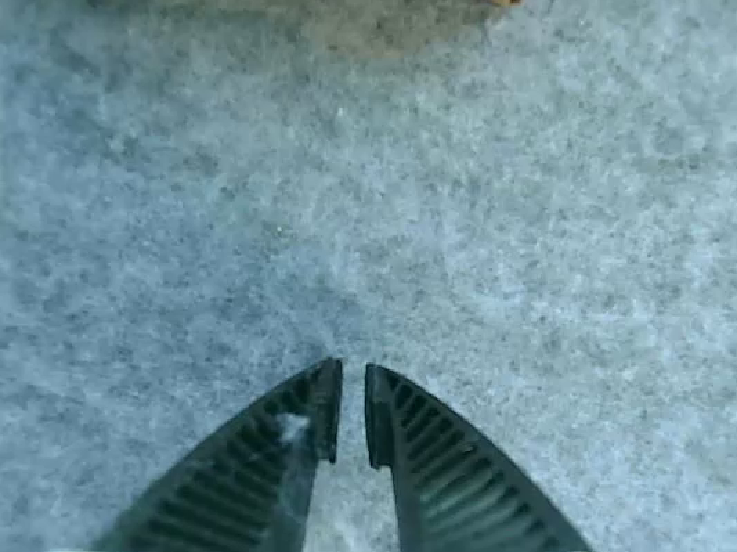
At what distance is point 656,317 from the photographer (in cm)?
13.9

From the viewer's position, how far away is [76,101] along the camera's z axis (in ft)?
0.442

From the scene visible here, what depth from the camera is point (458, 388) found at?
13.5 centimetres

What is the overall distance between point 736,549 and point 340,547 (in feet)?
0.288

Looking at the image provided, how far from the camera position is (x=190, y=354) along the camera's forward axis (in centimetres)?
13.2

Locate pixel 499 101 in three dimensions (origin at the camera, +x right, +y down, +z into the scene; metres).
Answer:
(0.030, -0.040, 0.140)

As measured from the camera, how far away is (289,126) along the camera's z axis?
0.448 feet

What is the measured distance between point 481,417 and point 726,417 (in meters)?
0.056

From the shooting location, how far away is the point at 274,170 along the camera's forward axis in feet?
0.445

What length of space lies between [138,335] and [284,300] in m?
0.030

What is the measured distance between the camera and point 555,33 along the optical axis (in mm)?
142

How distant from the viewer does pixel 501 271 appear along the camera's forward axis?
137 millimetres

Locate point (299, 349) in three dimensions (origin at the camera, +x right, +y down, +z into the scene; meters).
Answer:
(-0.015, 0.016, 0.133)

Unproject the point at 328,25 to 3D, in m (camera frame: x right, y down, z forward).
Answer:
(-0.009, -0.056, 0.139)

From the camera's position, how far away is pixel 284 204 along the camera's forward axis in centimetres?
13.5

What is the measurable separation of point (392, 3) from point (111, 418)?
0.108m

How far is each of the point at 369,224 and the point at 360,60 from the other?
0.037 metres

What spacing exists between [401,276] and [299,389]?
0.036m
